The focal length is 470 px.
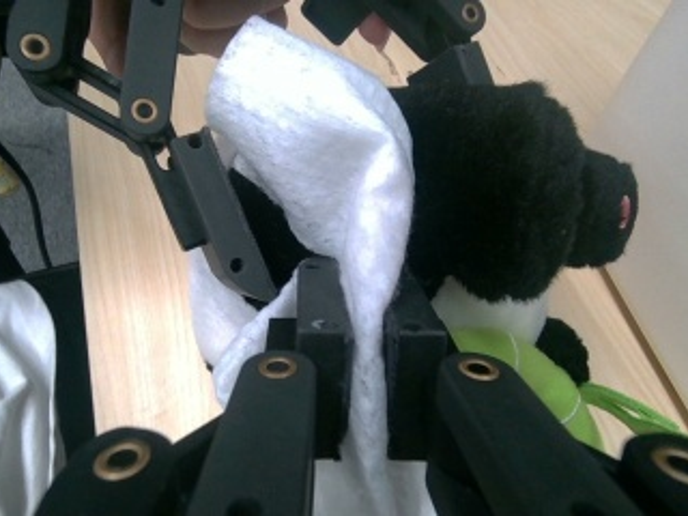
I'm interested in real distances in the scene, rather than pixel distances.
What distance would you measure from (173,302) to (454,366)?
242mm

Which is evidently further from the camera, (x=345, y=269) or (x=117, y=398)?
(x=117, y=398)

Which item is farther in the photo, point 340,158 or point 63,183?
point 63,183

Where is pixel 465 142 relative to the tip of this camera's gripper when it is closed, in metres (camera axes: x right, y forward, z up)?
(0.031, 0.008, 0.035)

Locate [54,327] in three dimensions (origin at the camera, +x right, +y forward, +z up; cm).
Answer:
(-22.7, 34.6, -5.5)

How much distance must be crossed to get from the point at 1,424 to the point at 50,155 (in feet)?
3.631

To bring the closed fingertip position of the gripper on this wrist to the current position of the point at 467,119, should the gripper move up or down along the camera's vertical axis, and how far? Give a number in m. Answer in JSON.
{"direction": "up", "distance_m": 0.041}

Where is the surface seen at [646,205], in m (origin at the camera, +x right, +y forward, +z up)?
(0.153, 0.251, 0.027)

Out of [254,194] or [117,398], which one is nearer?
[254,194]

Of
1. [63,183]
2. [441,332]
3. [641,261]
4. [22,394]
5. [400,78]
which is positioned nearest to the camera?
[441,332]

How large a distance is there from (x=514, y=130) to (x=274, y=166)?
5.8 cm

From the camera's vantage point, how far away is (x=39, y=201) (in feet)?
3.568

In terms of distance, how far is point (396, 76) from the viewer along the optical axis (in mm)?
385

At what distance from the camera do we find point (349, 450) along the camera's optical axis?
8.2 cm

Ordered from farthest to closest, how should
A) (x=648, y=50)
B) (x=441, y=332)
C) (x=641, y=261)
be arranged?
(x=641, y=261), (x=648, y=50), (x=441, y=332)

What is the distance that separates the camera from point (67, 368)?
1.089 feet

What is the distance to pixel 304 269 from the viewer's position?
3.77 inches

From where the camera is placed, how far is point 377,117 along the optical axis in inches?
3.36

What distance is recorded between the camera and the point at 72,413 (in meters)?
0.317

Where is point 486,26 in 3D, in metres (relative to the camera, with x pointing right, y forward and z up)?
(0.124, 0.419, 0.202)

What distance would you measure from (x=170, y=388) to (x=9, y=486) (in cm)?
12.7

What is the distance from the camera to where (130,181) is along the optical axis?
0.324 metres

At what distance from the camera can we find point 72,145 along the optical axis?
33.9 centimetres

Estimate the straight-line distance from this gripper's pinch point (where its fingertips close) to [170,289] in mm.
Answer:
203

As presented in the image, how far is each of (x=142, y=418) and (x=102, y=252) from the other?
0.114 m

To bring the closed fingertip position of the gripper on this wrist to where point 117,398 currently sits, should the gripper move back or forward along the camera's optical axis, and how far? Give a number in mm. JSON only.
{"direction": "forward", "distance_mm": 138}
